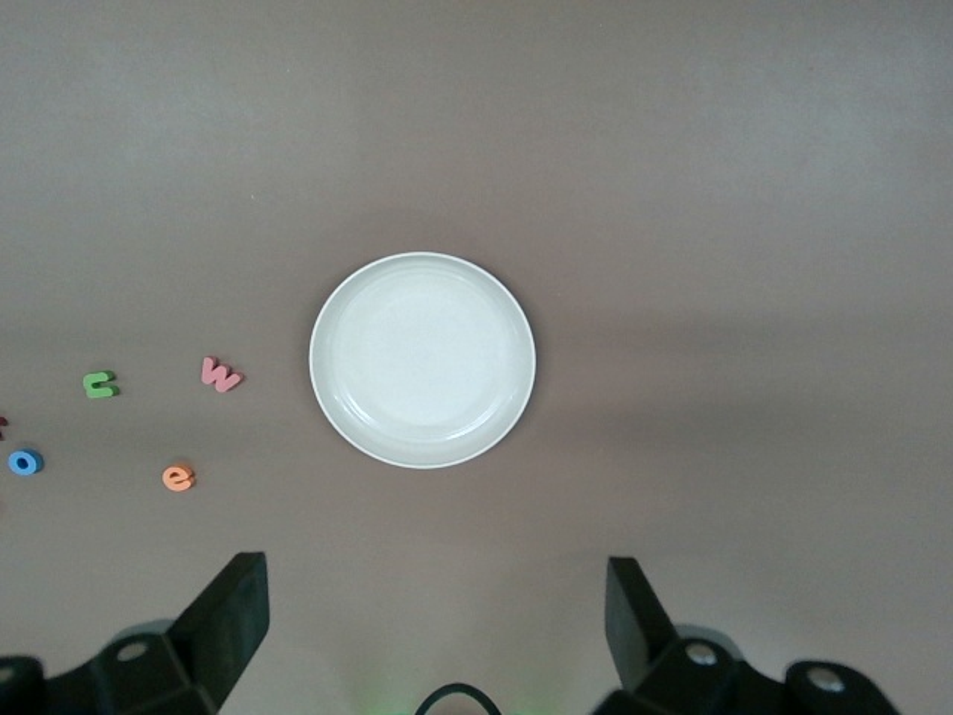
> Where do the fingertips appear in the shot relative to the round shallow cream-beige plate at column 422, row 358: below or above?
below
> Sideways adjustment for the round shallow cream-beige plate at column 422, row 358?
left: 1.5 in
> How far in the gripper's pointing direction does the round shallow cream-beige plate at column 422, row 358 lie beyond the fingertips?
14.4 in
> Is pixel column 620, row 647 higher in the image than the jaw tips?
no
